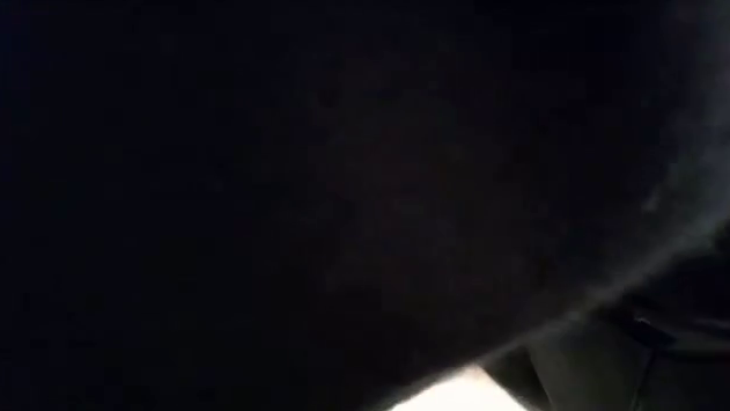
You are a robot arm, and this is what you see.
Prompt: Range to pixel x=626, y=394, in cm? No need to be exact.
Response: 6 centimetres

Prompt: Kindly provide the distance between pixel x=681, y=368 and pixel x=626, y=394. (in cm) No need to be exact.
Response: 1 centimetre

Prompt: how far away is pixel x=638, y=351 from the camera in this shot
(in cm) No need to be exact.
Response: 6 centimetres

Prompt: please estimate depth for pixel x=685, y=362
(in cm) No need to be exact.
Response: 5 centimetres

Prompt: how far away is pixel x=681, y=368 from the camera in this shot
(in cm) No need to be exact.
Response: 5 centimetres

